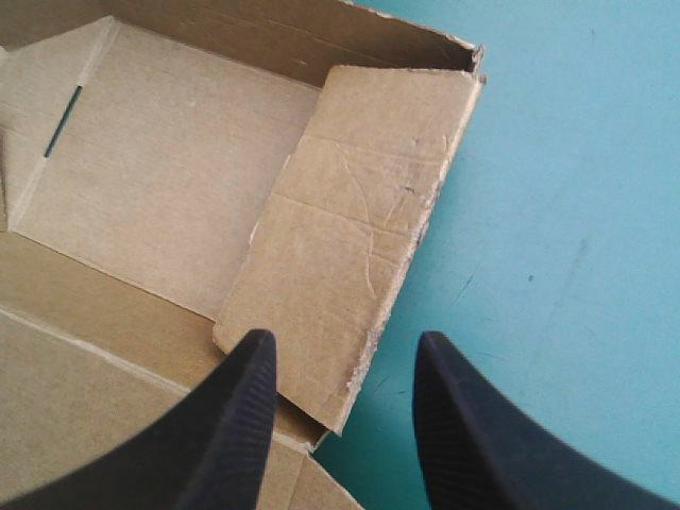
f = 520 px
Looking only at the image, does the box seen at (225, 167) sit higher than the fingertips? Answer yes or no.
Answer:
Yes
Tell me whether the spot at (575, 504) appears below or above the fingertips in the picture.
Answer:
Below
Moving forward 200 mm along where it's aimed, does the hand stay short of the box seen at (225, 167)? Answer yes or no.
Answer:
Yes
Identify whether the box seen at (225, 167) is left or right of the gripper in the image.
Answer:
Left
